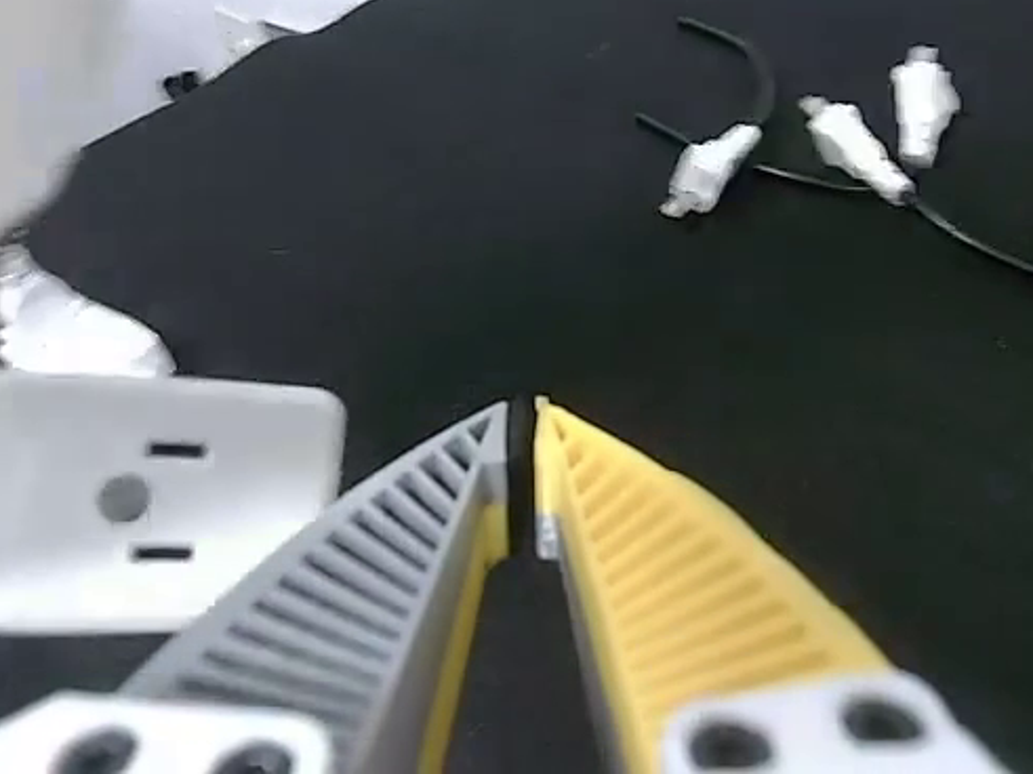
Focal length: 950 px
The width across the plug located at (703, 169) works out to 1.9 cm.
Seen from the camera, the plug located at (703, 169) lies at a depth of 33.4 cm.
